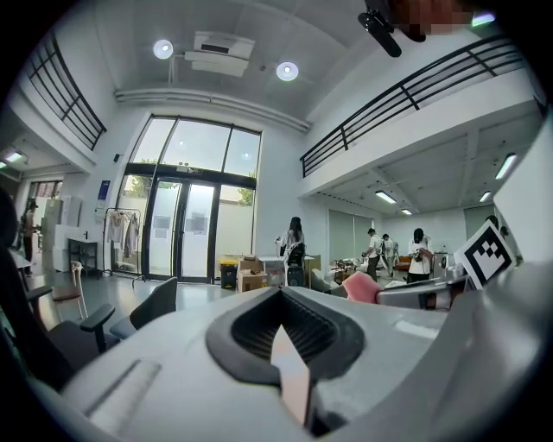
Where along the depth axis is the spot at pixel 174,270, counting from the camera?
It's roughly 7.6 feet from the lens.
Where along the depth axis is the spot at pixel 291,159, counting from the camera?
It's roughly 11.6 feet from the lens.
Where along the depth axis is the spot at pixel 225,165, counting from the camera?
It's roughly 9.9 feet from the lens.
Where along the depth axis is the spot at pixel 272,280, counting from the camera?
It's roughly 7.8 feet from the lens.
Where along the depth axis is the spot at pixel 263,179, counting from the camera?
It's roughly 10.3 feet from the lens.
Where along the depth axis is the spot at pixel 350,193, counting from the camera?
It's roughly 11.7 feet from the lens.
Is the spot at pixel 247,221 out past 6 feet from the camera?
Yes
Please compute the straight-line distance between the spot at pixel 247,221 and the spot at pixel 291,159.
Estimated: 7.1 feet.
